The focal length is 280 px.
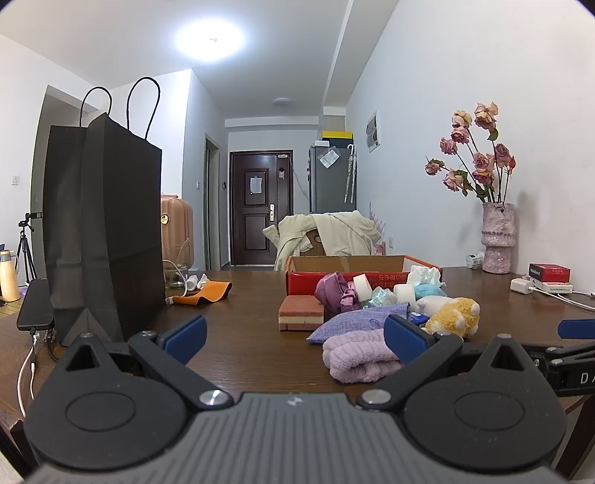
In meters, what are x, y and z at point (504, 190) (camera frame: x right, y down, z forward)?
(0.756, -0.211, 0.793)

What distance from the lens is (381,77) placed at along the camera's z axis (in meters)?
2.019

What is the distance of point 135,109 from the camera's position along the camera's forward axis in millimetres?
2633

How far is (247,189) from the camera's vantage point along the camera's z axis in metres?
4.910

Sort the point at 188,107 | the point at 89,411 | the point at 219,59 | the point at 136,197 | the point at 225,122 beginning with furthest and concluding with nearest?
1. the point at 225,122
2. the point at 188,107
3. the point at 219,59
4. the point at 136,197
5. the point at 89,411

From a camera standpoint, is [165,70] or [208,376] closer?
[208,376]

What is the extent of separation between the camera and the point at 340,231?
1414 millimetres

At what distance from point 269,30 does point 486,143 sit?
7.371 ft

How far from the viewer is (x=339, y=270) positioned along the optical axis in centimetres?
74.5

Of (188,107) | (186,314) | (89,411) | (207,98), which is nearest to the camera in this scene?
(89,411)

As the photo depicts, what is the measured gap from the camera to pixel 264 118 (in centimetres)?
447.5

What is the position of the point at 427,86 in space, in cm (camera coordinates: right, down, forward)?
(75.2, -93.3, 128.4)

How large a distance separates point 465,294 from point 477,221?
0.608 m

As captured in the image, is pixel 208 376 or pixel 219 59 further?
pixel 219 59

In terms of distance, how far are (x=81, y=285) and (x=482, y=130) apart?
1.306 metres

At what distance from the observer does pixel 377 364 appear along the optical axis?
10.77 inches

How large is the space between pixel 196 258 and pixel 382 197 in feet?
7.644

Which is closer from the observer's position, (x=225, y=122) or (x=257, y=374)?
(x=257, y=374)

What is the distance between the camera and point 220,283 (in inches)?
23.92

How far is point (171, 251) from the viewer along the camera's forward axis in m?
0.696

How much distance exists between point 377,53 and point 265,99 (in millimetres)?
2152

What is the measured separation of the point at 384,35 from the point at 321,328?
2.444 metres

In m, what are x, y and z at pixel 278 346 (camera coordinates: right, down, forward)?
(-0.026, 0.135, 0.368)
